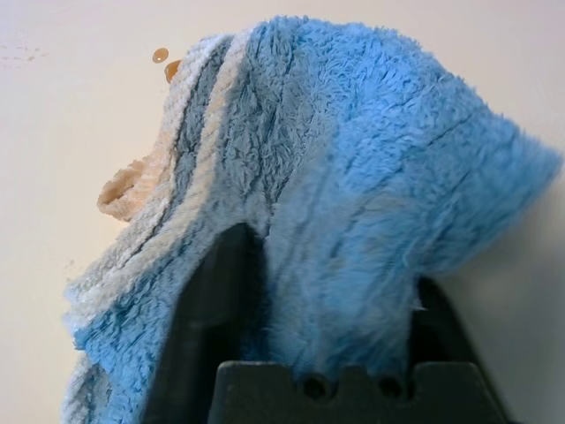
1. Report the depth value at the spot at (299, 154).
0.107 metres
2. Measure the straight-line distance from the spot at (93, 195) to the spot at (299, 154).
0.108 metres
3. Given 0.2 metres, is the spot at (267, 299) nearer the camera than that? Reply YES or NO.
YES
